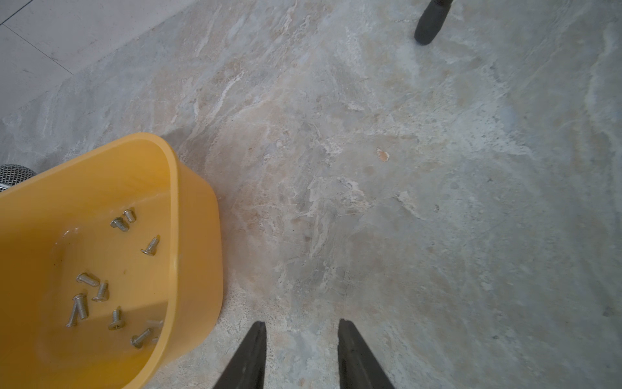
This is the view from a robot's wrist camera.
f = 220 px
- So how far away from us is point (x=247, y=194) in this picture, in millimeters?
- Estimated at 206 millimeters.
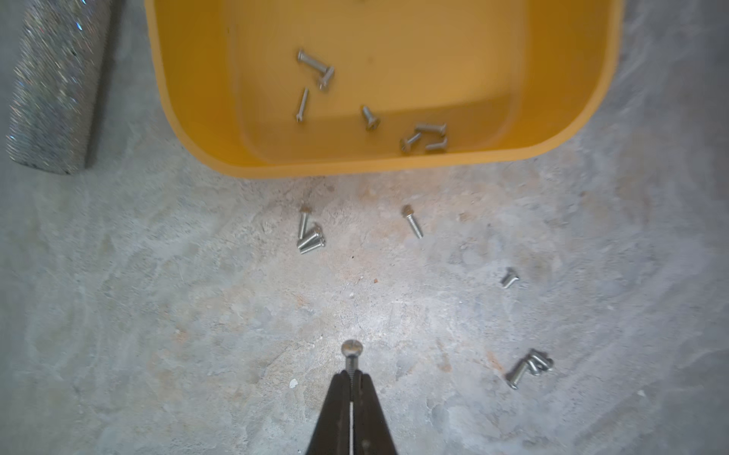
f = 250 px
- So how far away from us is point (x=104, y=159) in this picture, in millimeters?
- Estimated at 210 millimeters.
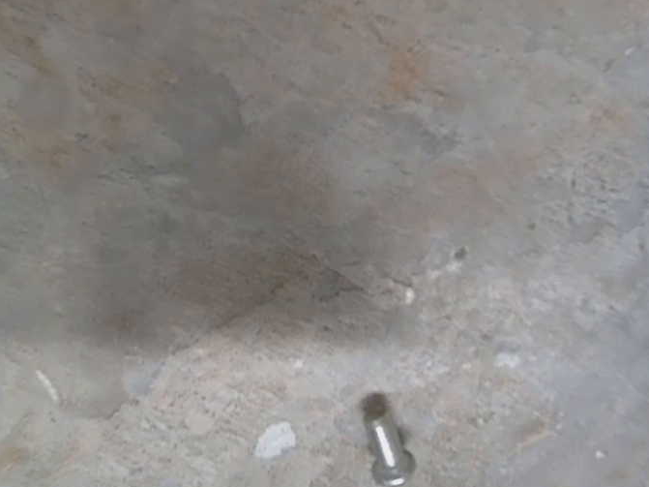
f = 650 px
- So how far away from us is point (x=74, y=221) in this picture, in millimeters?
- Estimated at 115 millimeters.
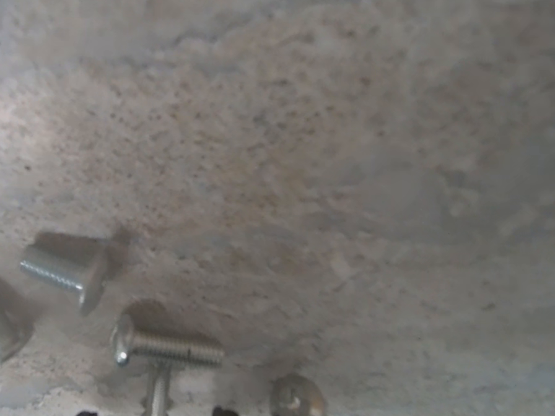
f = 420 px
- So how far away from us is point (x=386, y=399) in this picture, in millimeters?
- Estimated at 111 millimeters.
